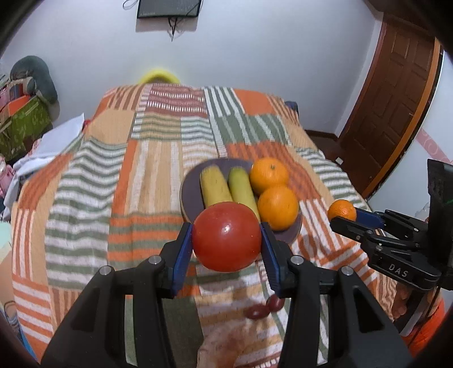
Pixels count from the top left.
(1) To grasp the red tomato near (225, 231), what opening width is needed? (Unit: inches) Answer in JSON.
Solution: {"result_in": 1.7}
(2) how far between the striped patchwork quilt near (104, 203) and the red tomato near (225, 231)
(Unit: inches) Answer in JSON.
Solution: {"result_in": 8.4}
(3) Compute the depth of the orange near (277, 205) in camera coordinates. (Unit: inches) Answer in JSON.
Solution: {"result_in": 8.7}
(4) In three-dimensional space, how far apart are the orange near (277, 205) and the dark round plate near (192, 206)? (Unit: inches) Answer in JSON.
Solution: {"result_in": 4.4}
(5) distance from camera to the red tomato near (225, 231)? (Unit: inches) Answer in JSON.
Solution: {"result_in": 3.7}
